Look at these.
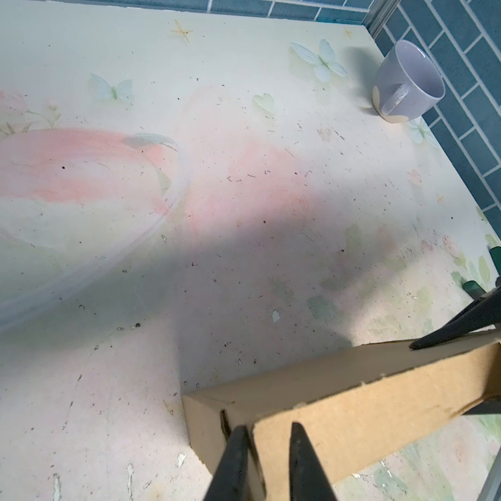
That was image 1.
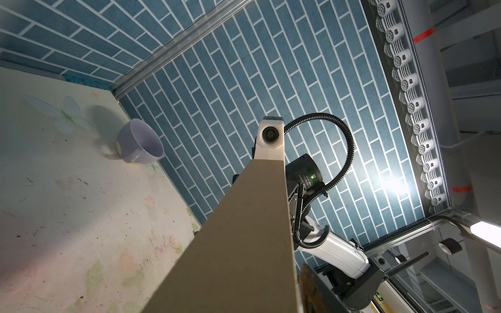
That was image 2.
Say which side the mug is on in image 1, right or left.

right

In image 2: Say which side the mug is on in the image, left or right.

left

